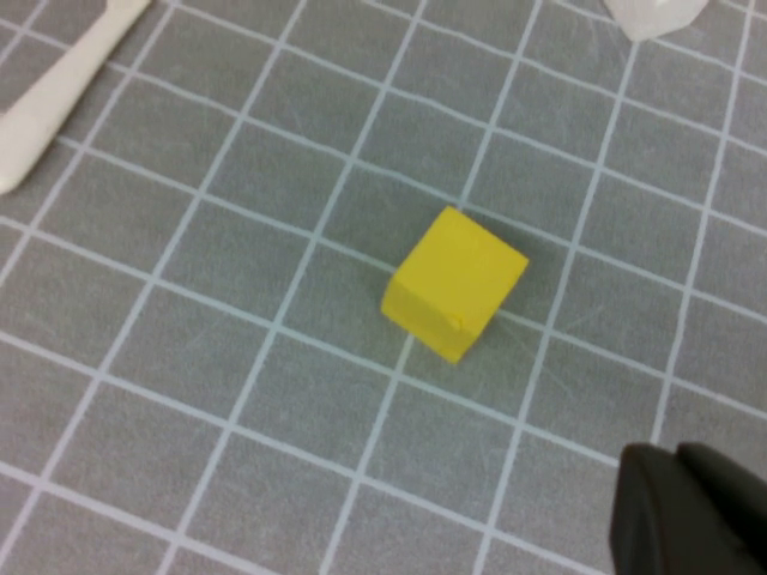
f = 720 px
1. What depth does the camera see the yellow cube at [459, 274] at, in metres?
0.24
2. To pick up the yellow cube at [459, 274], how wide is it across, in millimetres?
33
